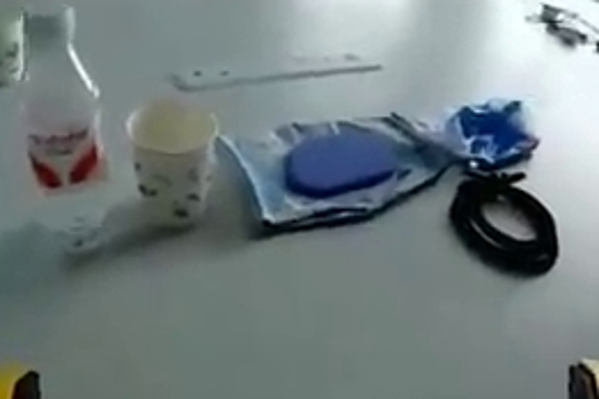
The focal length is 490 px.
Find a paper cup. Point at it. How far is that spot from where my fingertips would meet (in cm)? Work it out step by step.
Where the fingertips would meet: at (279, 357), depth ~ 12.4 cm
Paper cup: at (187, 166), depth ~ 32.8 cm
Ahead = object depth - fingertip depth = 32.8 - 12.4 = 20.4 cm
Right of the fingertips ~ -6.7 cm
Down from the fingertips ~ -5.3 cm
Total distance = sqrt(ahead**2 + right**2 + down**2) = sqrt(20.4**2 + (-6.7)**2 + (-5.3)**2) = 22.1 cm
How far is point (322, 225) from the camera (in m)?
0.392
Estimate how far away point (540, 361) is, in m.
0.293
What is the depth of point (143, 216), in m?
0.375
